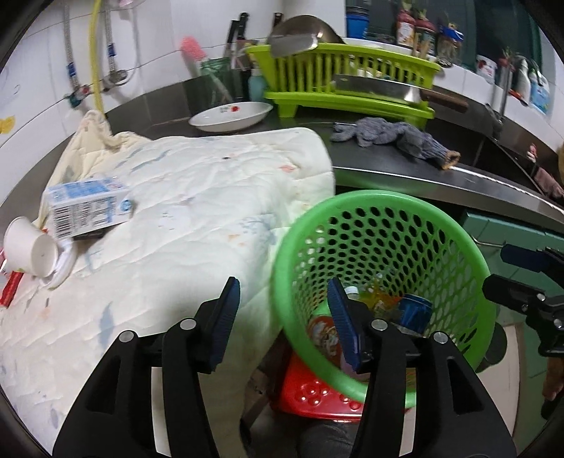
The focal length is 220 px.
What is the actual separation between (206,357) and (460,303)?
0.310 m

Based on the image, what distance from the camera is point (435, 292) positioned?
27.4 cm

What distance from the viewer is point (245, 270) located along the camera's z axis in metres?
0.178

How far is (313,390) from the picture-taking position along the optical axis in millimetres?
310

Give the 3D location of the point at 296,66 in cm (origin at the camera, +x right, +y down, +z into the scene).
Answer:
(2.8, -33.3, 35.9)

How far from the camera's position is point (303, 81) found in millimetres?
385

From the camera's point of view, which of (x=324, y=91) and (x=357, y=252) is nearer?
(x=357, y=252)

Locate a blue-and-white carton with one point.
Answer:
[88,208]

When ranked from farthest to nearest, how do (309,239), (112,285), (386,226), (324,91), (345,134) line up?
(324,91)
(345,134)
(386,226)
(309,239)
(112,285)

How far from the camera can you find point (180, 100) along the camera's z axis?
1.682 ft

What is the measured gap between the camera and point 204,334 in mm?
72

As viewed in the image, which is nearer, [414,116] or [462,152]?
[414,116]

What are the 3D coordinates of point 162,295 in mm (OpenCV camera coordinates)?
(-96, 54, 147)

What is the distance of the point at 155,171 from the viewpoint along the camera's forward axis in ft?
0.959

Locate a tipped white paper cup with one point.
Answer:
[30, 247]

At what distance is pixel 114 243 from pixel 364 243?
35.2cm

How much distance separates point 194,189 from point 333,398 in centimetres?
40.9

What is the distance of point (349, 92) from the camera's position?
14.62 inches

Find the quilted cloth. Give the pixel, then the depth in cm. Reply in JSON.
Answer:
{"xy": [197, 211], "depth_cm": 21.2}

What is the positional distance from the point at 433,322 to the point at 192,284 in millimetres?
337
